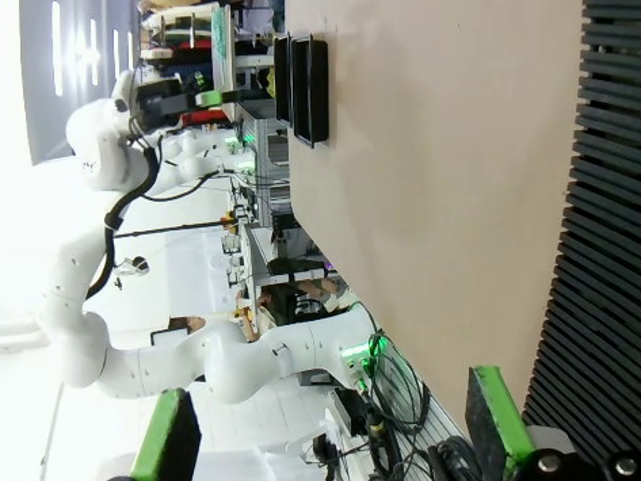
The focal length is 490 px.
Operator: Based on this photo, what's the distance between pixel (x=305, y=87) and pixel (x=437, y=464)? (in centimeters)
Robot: 69.5 centimetres
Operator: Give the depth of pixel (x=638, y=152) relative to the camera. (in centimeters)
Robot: 20.8 centimetres
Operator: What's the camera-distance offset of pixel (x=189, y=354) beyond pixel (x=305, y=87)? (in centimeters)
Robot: 22.0 centimetres
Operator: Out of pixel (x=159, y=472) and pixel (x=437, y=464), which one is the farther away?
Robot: pixel (x=437, y=464)
